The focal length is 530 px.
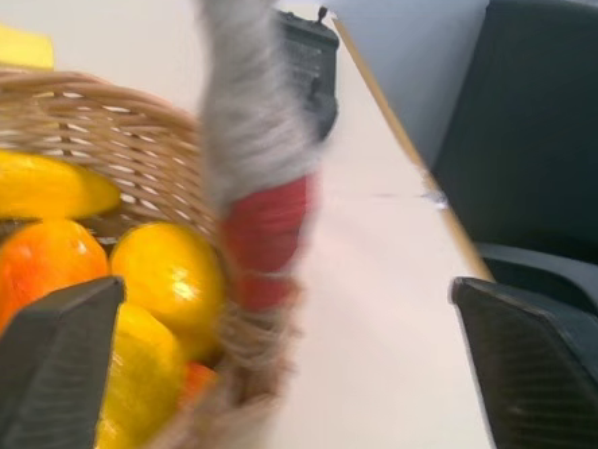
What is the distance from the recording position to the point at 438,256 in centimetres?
36.2

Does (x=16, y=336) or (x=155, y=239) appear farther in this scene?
(x=155, y=239)

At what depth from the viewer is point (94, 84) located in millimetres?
224

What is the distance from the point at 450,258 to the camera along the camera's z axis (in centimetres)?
36.5

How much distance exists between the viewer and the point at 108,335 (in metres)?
0.089

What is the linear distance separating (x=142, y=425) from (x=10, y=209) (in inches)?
4.57

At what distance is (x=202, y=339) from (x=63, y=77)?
12.6 cm

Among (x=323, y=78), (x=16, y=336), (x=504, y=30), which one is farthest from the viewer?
(x=504, y=30)

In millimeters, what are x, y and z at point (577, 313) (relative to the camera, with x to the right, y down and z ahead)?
(39, 12, 76)

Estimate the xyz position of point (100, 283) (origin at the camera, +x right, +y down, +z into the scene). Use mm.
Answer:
(-37, 11, 95)

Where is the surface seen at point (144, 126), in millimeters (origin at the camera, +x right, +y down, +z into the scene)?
(-69, -44, 236)

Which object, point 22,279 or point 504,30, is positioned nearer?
point 22,279

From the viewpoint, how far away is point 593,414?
0.210 ft

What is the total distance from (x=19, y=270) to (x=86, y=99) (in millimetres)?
82

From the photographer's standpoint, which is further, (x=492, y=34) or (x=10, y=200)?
(x=492, y=34)

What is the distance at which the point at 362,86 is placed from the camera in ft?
1.971

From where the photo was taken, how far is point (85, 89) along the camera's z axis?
0.737ft

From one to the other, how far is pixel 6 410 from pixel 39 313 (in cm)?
2.1

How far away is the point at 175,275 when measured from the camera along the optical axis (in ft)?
0.683

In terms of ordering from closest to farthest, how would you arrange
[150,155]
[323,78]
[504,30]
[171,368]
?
[171,368], [150,155], [323,78], [504,30]

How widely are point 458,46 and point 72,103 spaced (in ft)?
2.472

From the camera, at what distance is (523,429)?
79 millimetres
